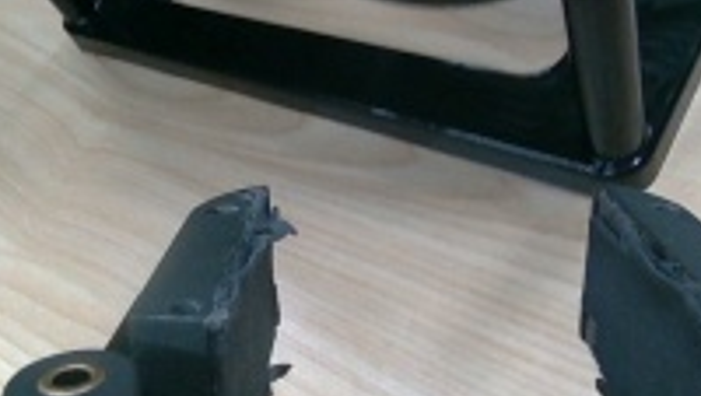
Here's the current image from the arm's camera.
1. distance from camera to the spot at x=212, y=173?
11.2 inches
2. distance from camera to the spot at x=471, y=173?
9.6 inches
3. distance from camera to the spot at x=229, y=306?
3.0 inches
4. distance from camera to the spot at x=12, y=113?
13.7 inches
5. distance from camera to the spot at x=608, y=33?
6.8 inches
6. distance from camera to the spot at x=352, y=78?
10.5 inches
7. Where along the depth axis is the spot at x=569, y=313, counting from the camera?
8.1 inches
